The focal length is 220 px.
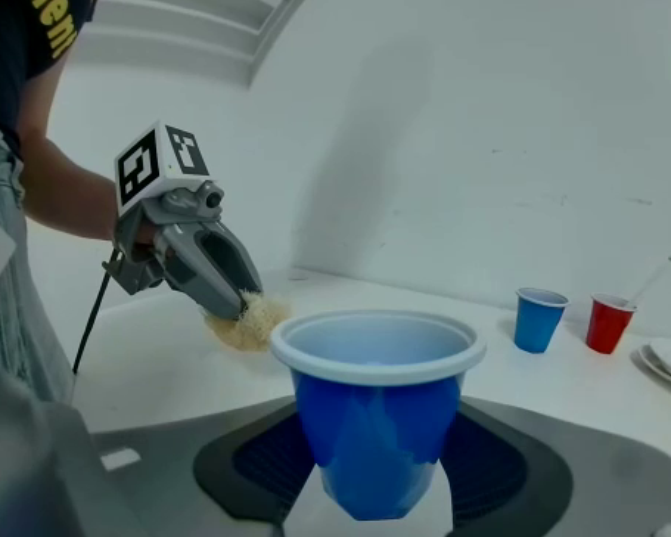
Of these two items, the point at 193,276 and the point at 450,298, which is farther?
the point at 450,298

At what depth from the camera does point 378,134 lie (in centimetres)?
51.7

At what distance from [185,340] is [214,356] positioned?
0.091 meters

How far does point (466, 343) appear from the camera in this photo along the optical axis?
6.5 centimetres

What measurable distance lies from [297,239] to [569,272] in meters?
0.774

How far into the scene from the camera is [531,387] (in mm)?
154

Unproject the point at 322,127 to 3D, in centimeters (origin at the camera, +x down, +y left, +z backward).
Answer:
(-43.2, 5.4, -64.4)

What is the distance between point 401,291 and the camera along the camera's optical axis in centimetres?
49.5

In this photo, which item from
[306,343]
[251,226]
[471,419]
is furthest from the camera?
[251,226]

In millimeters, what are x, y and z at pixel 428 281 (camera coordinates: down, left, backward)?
(27, -212, -482)

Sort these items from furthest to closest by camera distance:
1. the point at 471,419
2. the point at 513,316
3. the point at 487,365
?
the point at 513,316 > the point at 487,365 > the point at 471,419

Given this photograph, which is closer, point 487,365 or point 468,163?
point 487,365

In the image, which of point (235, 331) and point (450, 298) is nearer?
point (235, 331)

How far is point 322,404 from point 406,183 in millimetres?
514

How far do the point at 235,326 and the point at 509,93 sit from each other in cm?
57.7

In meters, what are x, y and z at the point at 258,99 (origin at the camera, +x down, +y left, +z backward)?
(-0.754, 0.370, -0.891)

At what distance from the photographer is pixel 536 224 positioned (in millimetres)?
306

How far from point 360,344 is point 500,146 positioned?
0.465m

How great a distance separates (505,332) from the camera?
0.271 metres

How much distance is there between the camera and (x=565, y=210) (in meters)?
0.263

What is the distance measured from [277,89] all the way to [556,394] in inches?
45.69

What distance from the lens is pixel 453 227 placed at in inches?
16.68

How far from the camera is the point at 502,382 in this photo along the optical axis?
17.2 cm
